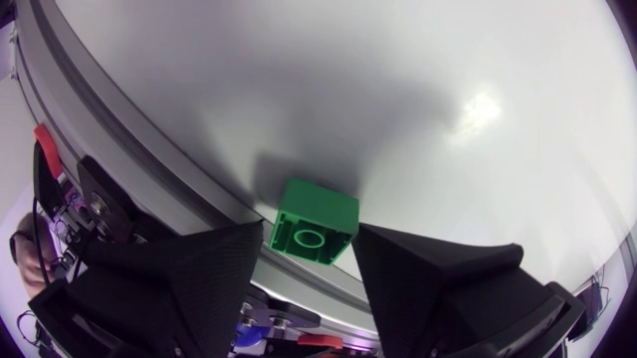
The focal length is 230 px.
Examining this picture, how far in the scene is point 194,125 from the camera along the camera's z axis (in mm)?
92

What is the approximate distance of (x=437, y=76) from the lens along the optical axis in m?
0.062

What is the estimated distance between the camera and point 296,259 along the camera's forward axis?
0.392 ft

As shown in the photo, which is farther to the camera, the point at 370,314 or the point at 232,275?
the point at 370,314

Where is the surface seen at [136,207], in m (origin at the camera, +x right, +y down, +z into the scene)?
(-0.074, 0.017, 0.075)

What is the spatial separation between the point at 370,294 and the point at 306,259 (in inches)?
1.38

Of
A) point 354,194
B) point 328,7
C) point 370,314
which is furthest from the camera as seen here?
point 370,314

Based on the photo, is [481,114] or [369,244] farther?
[369,244]

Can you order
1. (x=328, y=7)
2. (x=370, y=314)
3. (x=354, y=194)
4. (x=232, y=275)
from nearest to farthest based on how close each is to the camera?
(x=328, y=7), (x=232, y=275), (x=354, y=194), (x=370, y=314)

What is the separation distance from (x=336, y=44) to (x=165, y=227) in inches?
3.82

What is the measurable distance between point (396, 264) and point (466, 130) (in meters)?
0.056

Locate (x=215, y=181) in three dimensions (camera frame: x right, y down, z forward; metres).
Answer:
(-0.049, 0.007, 0.111)

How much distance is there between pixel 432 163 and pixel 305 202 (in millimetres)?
54

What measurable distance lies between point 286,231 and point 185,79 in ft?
0.267

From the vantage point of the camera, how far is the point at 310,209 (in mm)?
84

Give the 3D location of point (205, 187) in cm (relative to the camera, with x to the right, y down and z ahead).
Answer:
(-5.1, 1.0, 10.3)

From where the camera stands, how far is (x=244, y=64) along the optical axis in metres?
0.072

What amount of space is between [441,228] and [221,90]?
0.411 feet

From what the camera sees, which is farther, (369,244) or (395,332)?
(369,244)

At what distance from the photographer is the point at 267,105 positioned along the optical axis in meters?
0.081

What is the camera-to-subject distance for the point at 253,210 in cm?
11.9

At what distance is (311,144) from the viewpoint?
88mm

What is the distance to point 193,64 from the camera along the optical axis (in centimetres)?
7.3
